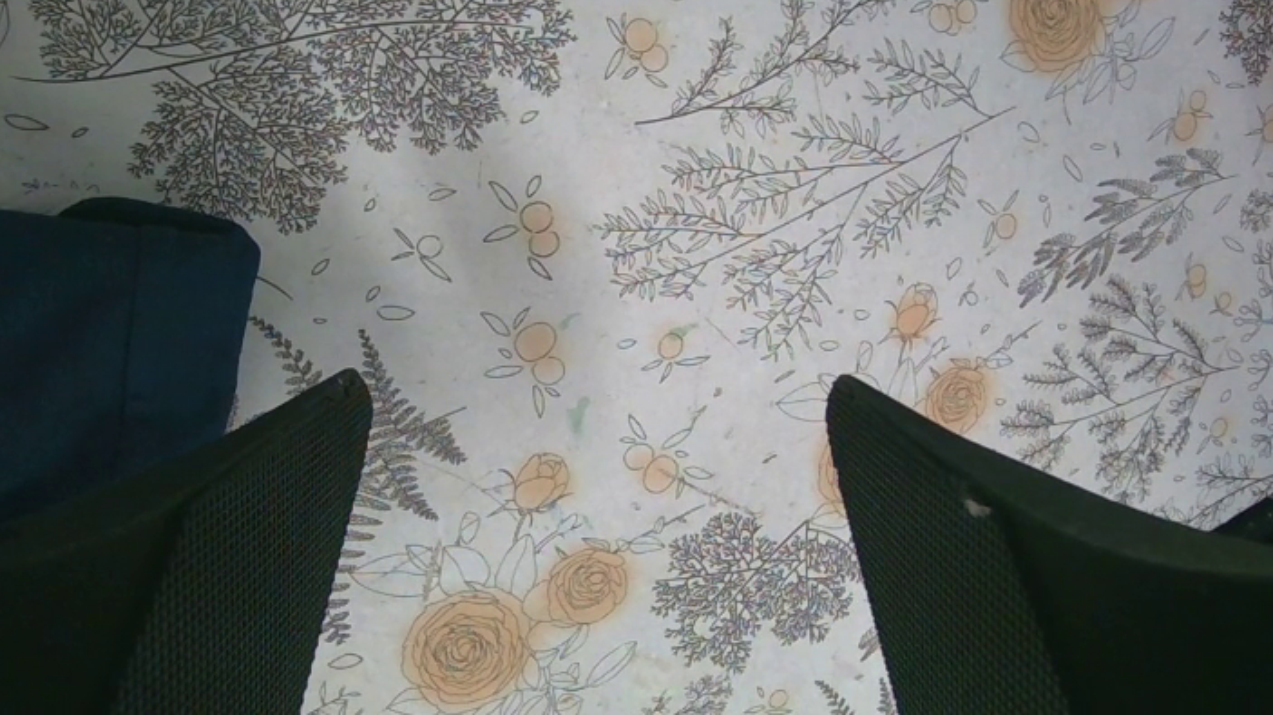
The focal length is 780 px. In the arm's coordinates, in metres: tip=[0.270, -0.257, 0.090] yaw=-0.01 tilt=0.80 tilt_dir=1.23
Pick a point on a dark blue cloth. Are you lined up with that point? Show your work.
Dark blue cloth: pixel (40, 330)
Spot straight below the gripper: (515, 317)
Offset right in the image ~ -0.111 m
Offset up in the image ~ 0.006 m
Image right, in the arm's axes = (cos(yaw), sin(yaw)) = (cos(-0.01), sin(-0.01)) = (1.000, -0.010)
Image up, in the arm's axes = (-sin(yaw), cos(yaw)) = (0.010, 1.000)
Move = offset right * image right + offset up * image up = -0.111 * (1.000, -0.010) + 0.006 * (0.010, 1.000) = (-0.111, 0.007) m
Target = tip + move = (0.270, -0.257) + (-0.111, 0.007) = (0.159, -0.250) m
Length of the move = sqrt((-0.111)**2 + 0.007**2) = 0.111 m
Lined up (within 0.02 m)? 0.111 >= 0.02, so no
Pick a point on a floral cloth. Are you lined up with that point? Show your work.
Floral cloth: pixel (679, 127)
Spot straight below the gripper: (515, 317)
Offset right in the image ~ 0.050 m
Offset up in the image ~ 0.056 m
Image right, in the arm's axes = (cos(yaw), sin(yaw)) = (cos(-0.01), sin(-0.01)) = (1.000, -0.010)
Image up, in the arm's axes = (-sin(yaw), cos(yaw)) = (0.010, 1.000)
Move = offset right * image right + offset up * image up = 0.050 * (1.000, -0.010) + 0.056 * (0.010, 1.000) = (0.051, 0.056) m
Target = tip + move = (0.270, -0.257) + (0.051, 0.056) = (0.321, -0.201) m
Length of the move = sqrt(0.051**2 + 0.056**2) = 0.076 m
Lined up (within 0.02 m)? 0.076 >= 0.02, so no
